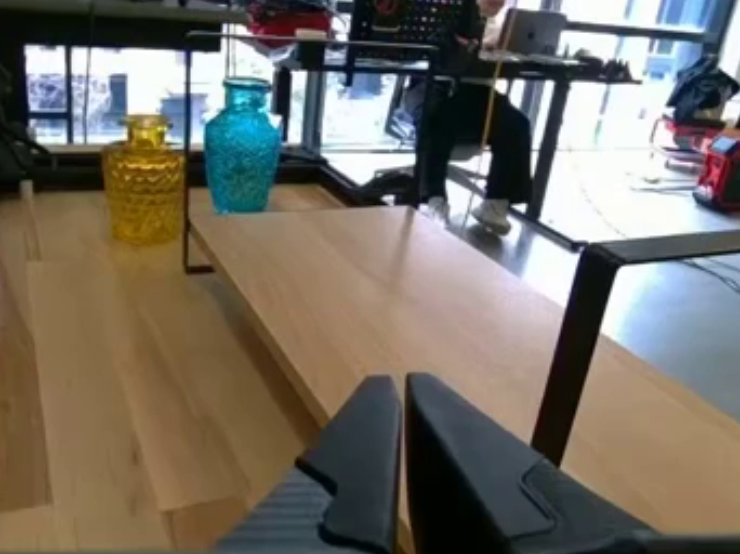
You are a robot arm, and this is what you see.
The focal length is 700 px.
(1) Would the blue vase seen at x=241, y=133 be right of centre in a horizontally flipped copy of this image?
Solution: Yes.
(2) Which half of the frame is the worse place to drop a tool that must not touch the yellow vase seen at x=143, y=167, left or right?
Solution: Left.
